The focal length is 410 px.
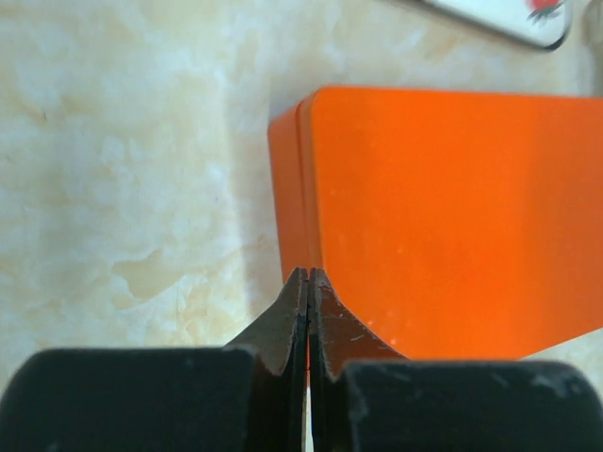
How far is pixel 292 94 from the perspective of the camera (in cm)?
30.2

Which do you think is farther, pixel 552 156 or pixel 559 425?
pixel 552 156

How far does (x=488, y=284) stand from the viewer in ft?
0.945

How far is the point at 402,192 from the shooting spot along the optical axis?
0.255 meters

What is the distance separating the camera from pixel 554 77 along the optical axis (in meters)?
0.433

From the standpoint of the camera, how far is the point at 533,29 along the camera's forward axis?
41.2cm

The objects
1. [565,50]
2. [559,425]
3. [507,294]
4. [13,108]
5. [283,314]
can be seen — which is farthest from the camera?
[565,50]

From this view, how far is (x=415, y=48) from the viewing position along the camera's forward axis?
35.3cm

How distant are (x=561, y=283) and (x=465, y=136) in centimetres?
15.3

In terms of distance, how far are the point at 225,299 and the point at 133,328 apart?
6.0 centimetres

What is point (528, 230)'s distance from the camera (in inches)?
12.03

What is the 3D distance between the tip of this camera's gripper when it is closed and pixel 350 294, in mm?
98

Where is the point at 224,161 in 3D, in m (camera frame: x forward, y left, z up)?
(0.281, 0.053, 0.044)

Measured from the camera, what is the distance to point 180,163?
268mm

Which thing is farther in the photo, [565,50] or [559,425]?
[565,50]

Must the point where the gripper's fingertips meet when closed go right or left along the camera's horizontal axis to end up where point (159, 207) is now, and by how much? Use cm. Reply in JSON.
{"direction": "left", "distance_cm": 9.4}

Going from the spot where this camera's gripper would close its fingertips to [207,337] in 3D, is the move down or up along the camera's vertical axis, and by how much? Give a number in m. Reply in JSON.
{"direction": "down", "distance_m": 0.056}

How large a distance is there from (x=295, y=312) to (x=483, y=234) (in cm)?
22.6

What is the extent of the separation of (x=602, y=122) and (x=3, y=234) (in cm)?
45.0

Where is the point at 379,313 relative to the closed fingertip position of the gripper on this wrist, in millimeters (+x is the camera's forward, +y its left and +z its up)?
(100, -45, -34)

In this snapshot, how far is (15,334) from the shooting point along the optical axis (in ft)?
0.752

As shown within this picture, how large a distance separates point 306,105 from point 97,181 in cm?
13.4

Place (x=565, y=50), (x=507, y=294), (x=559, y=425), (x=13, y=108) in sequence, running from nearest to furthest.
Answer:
(x=559, y=425)
(x=13, y=108)
(x=507, y=294)
(x=565, y=50)

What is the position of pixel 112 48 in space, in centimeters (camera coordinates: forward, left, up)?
(25.2, 11.7, 11.0)

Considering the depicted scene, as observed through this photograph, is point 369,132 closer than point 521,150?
Yes

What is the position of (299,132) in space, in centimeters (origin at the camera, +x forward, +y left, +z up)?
(24.3, 0.1, 5.6)

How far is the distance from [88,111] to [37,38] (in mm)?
47
